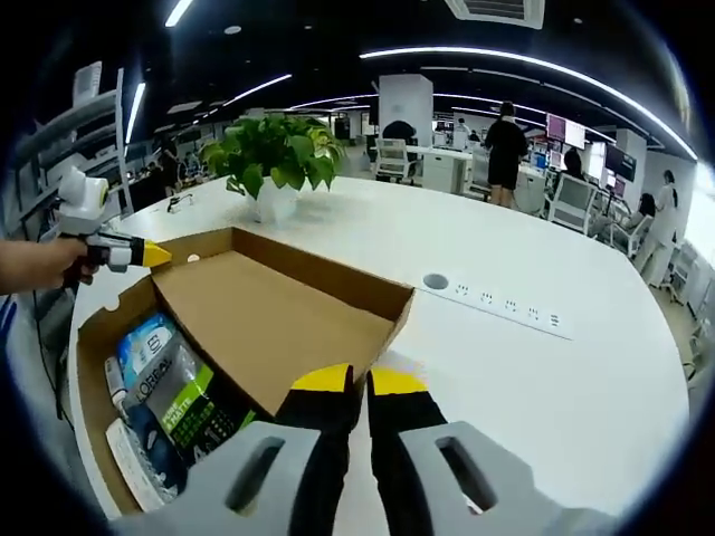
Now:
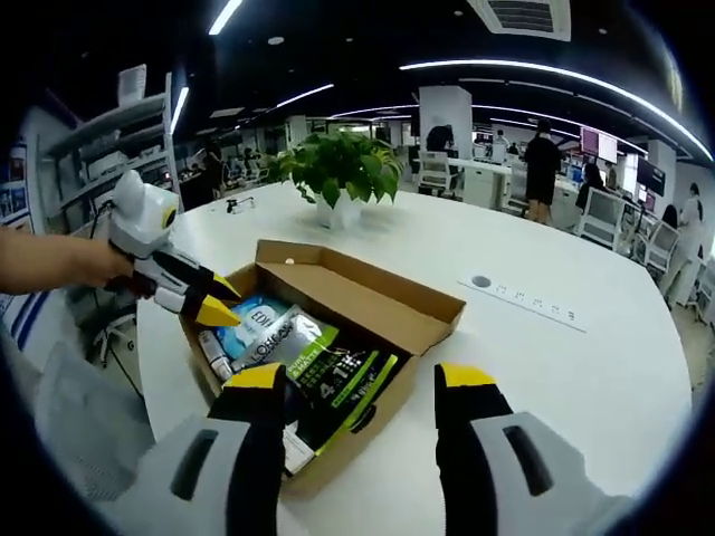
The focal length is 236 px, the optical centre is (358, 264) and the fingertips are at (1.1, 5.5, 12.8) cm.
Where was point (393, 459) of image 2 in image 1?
out of view
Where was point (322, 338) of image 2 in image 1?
[198, 380]
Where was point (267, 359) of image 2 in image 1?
[149, 400]
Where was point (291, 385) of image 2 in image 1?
[167, 440]
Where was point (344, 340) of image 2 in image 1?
[219, 387]
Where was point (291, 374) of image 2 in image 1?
[166, 427]
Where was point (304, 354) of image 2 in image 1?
[177, 401]
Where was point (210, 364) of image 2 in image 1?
[112, 398]
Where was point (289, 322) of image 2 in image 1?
[170, 354]
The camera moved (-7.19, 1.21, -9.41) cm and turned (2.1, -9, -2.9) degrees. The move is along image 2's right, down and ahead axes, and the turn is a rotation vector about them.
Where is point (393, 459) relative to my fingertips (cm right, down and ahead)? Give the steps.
Match in image 1: out of view, so can't triangulate
Depth by eye ~ 17.3 cm
Right of the camera ~ 3.5 cm
Down from the camera ~ 19.5 cm
From the fingertips = (right, down, depth) - fingertips = (3.5, 19.5, 17.3) - (1.1, 5.5, 12.8) = (2.4, 14.0, 4.5) cm
If I closed now, would that point be between the fingertips? no
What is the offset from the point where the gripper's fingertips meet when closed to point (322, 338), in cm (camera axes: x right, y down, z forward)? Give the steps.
Match in image 1: (198, 380)
Lens distortion: too large to triangulate
Depth by eye ~ 24.8 cm
Right of the camera ~ -4.0 cm
Down from the camera ~ 8.2 cm
From the fingertips = (right, down, depth) - fingertips = (-4.0, 8.2, 24.8) - (1.1, 5.5, 12.8) = (-5.1, 2.7, 12.0) cm
If I closed now, would that point be between the fingertips? no
